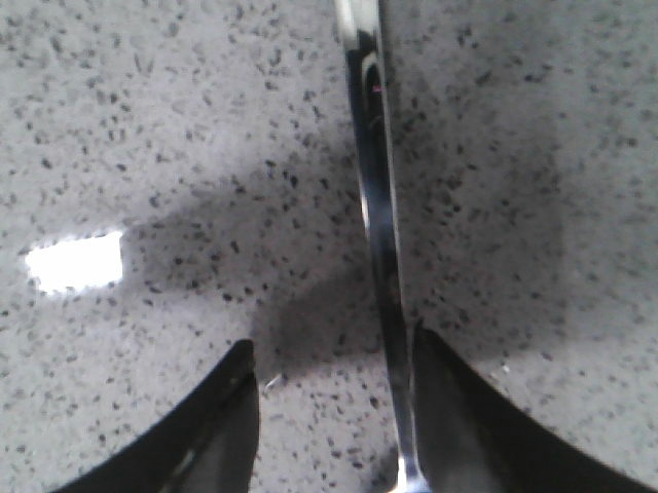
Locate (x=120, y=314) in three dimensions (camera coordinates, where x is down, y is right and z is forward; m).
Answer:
(0.020, -0.050, 0.125)

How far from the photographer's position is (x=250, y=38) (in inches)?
4.24

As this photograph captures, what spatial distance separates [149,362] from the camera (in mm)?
130

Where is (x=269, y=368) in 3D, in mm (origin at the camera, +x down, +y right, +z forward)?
(35, -14, 132)

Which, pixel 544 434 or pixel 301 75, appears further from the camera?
pixel 301 75

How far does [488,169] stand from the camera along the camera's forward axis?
0.118 meters

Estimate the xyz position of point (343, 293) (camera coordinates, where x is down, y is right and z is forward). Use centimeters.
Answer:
(1.5, 0.5, 12.6)

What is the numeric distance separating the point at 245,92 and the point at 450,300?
0.231ft

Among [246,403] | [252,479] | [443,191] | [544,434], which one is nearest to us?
[544,434]

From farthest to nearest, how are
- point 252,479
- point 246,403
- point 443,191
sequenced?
1. point 252,479
2. point 443,191
3. point 246,403

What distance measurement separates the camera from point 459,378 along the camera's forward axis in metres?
0.090

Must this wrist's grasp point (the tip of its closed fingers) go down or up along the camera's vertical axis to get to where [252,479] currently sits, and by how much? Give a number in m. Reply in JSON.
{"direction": "down", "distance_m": 0.035}

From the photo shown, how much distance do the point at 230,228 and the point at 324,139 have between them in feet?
0.100

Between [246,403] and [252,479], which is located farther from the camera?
[252,479]

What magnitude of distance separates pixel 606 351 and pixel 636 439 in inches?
1.24

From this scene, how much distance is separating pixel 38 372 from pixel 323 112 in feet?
0.316

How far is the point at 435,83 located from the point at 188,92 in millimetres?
54

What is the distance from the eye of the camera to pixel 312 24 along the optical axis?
10.7 cm

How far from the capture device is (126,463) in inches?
2.71

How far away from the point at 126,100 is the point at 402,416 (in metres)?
0.104

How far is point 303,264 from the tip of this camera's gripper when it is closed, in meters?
0.027

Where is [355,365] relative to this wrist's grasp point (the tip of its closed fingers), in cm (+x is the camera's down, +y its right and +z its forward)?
(0.2, 0.5, 1.6)

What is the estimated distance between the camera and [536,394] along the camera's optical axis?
5.41 inches

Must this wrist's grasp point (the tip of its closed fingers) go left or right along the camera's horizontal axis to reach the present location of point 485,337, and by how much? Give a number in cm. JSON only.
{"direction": "right", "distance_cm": 3.8}

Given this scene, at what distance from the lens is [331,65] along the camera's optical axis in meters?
0.110

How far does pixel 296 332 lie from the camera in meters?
0.129

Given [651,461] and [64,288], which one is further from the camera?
[651,461]
